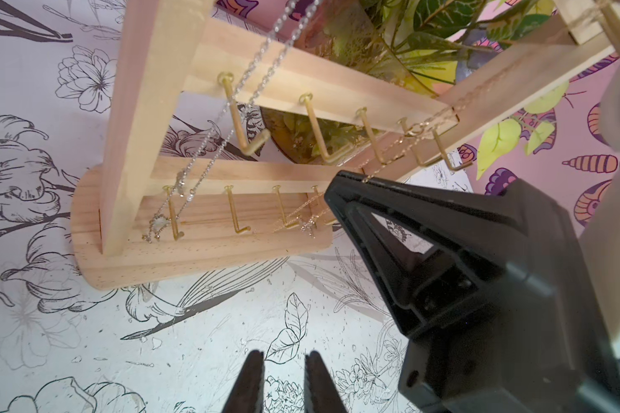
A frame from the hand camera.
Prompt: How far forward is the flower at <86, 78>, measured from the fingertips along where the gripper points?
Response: 8.2 inches.

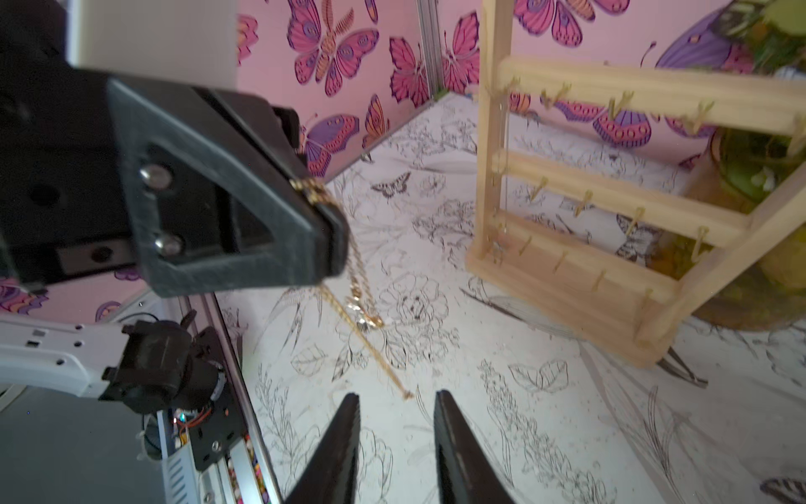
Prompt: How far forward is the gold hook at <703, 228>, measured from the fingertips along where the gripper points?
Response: 5.4 inches.

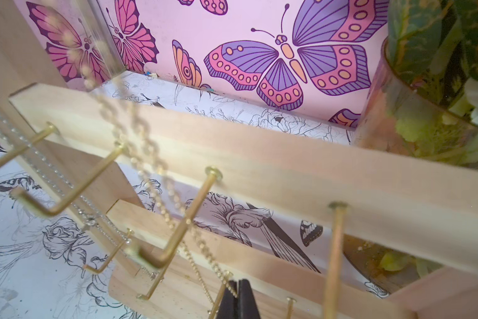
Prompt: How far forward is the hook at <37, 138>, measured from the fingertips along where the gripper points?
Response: 0.9 inches.

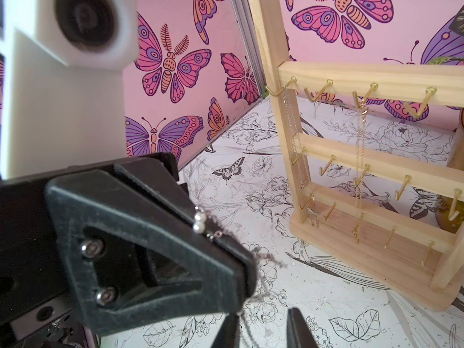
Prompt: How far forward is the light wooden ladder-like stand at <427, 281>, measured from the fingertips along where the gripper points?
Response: 6.6 inches.

